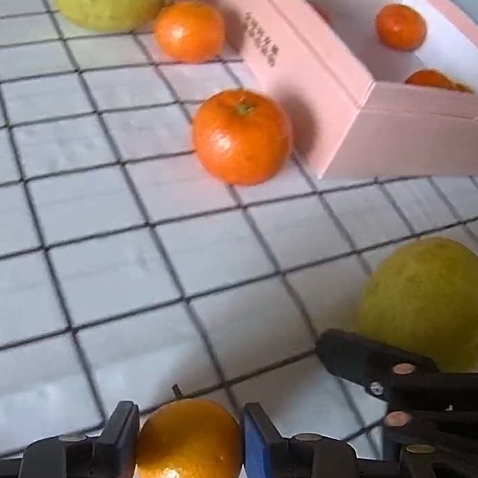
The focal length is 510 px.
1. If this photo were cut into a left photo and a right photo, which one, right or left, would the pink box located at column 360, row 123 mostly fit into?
Right
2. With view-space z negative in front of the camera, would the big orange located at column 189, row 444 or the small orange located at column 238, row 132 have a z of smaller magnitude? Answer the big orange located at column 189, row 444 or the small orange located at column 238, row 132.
The big orange
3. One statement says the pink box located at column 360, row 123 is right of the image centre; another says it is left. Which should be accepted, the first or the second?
The first
